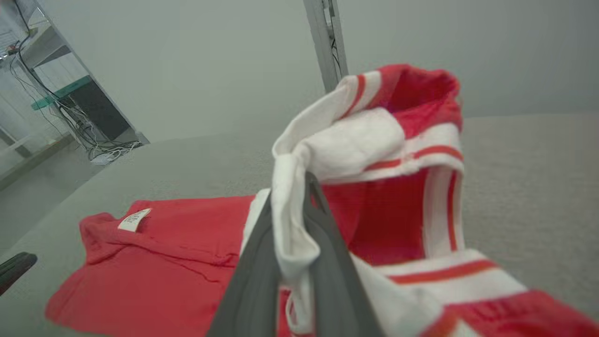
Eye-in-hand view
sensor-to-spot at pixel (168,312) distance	19.8 centimetres
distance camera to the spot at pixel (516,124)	26.0 centimetres
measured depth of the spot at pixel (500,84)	47.9 centimetres
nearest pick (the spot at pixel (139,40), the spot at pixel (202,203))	the spot at pixel (202,203)
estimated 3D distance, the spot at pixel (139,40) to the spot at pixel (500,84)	104.3 centimetres
